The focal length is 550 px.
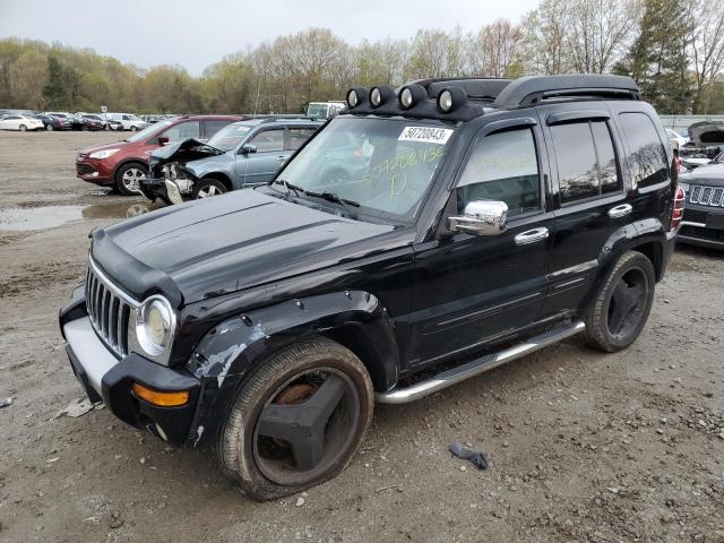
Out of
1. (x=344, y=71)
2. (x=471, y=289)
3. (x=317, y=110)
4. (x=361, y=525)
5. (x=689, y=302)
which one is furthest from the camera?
(x=344, y=71)

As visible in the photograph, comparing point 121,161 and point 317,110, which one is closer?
point 121,161

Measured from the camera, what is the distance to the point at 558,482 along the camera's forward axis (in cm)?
289

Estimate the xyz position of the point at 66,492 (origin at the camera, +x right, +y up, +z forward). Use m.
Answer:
(-1.49, -1.11, 2.76)

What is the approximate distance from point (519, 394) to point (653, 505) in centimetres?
115

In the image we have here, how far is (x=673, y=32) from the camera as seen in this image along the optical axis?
4397cm

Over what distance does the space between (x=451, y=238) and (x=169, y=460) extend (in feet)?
6.46

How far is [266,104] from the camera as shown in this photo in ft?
171

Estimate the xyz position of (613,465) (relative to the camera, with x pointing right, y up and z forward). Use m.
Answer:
(1.39, -1.07, 3.03)

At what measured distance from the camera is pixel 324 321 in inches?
100

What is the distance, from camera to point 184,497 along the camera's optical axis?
2.75m

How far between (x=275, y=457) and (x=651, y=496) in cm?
192

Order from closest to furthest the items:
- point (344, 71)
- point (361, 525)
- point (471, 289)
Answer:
point (361, 525), point (471, 289), point (344, 71)

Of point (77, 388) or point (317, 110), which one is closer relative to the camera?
point (77, 388)

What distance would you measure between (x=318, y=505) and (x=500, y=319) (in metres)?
1.53

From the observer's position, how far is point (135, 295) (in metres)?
2.53

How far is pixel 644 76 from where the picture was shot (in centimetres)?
4538

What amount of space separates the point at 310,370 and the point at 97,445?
147 centimetres

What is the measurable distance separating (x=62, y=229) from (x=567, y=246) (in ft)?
26.4

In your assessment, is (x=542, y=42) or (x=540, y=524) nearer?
(x=540, y=524)

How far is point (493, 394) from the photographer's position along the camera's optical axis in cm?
376

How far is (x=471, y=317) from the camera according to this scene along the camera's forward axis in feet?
10.5

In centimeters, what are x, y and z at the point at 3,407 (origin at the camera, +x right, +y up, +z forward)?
(-228, -87, 349)
